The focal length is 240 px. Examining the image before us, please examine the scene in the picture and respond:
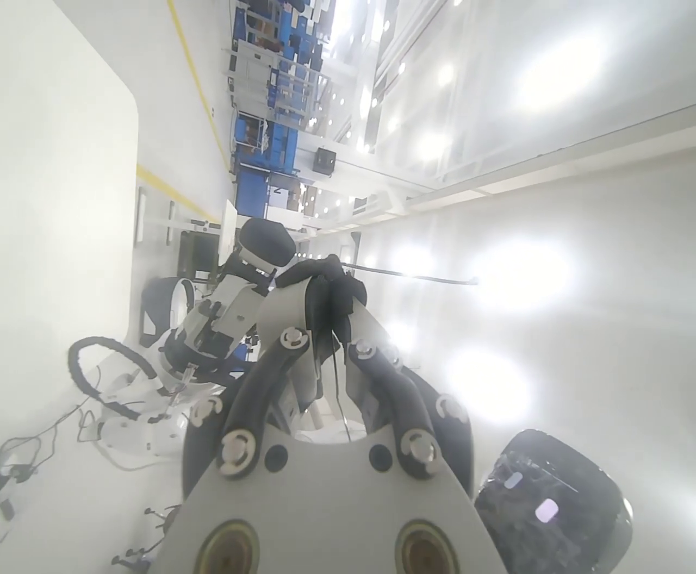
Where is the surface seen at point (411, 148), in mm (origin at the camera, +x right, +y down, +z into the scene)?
(1867, -3305, 5868)

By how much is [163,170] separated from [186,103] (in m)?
0.988

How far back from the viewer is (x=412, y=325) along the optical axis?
18.454ft

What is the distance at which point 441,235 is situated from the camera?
5373 millimetres

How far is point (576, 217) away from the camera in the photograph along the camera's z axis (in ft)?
11.826

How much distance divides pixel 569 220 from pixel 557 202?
35.8 centimetres

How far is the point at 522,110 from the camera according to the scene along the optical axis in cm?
407.1

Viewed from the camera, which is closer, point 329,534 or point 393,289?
point 329,534

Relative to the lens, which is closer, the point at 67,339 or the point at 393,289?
the point at 67,339

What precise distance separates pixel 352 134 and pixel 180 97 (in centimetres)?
477.4

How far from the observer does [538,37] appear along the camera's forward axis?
3885 mm

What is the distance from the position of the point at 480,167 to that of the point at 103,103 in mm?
5581

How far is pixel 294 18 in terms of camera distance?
456.2 cm

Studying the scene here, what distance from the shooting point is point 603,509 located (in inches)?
14.06

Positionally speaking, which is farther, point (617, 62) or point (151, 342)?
point (617, 62)

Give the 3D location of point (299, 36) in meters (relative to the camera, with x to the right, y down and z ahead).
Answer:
(-0.693, -4.868, 4.738)

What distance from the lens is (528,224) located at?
4066 mm

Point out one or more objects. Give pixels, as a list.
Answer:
- tie [435,276]
